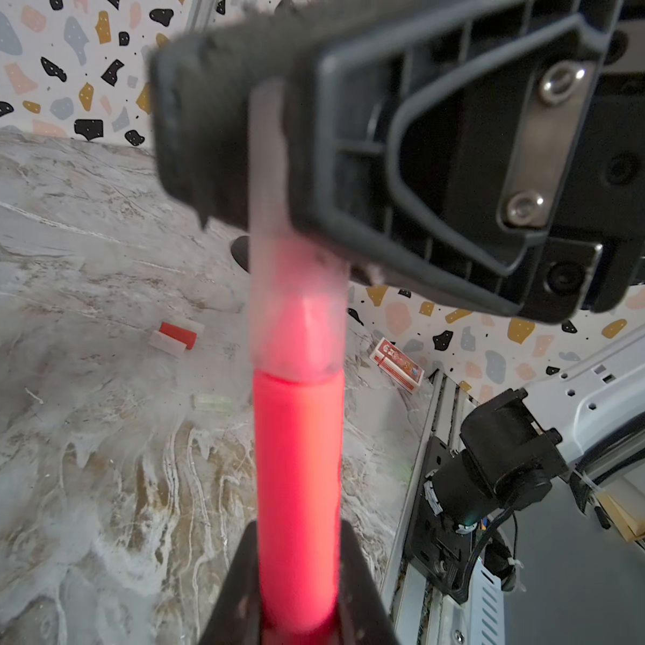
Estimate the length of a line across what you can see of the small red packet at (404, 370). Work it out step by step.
True size: about 9.2 cm
Endpoints: (375, 346), (420, 384)
Size in the image = sqrt((420 - 375)^2 + (384 - 346)^2) = 59 px
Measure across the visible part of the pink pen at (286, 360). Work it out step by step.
True size: about 1.5 cm
Endpoints: (252, 360), (343, 360)
Size in the image = 343 - 252 = 91 px
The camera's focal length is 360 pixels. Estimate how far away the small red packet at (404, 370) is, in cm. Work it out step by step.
Depth = focal length * true size / size in the image = 360 * 9.2 / 59 = 56.1 cm
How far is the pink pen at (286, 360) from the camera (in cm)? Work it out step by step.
Depth = focal length * true size / size in the image = 360 * 1.5 / 91 = 5.9 cm
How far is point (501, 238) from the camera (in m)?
0.081
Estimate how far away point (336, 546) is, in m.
0.068
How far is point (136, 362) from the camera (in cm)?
35.1
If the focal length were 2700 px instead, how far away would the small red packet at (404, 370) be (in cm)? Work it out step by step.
Depth = focal length * true size / size in the image = 2700 * 9.2 / 59 = 421.0 cm
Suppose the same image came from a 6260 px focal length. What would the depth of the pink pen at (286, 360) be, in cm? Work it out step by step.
Depth = focal length * true size / size in the image = 6260 * 1.5 / 91 = 103.2 cm
